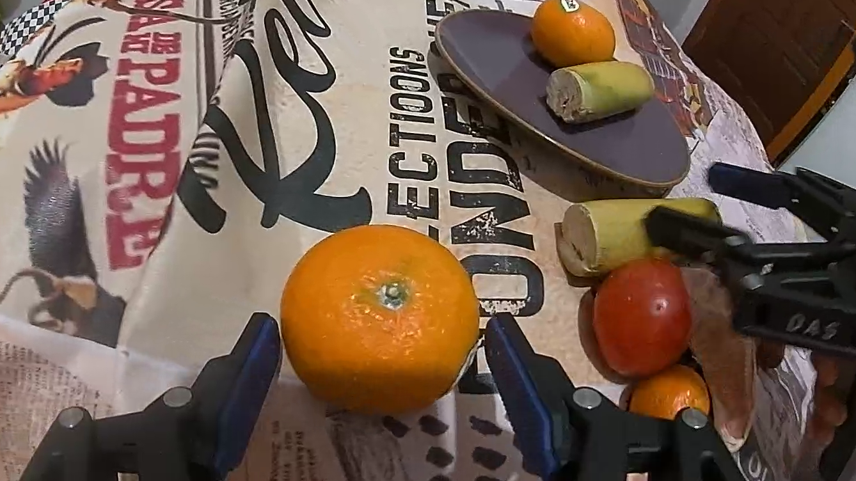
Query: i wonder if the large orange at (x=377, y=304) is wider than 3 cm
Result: yes
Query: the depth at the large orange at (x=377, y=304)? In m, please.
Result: roughly 0.105 m
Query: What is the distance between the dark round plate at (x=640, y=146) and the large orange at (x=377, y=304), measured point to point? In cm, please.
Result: roughly 22.2 cm
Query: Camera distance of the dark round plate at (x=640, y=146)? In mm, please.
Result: roughly 221 mm
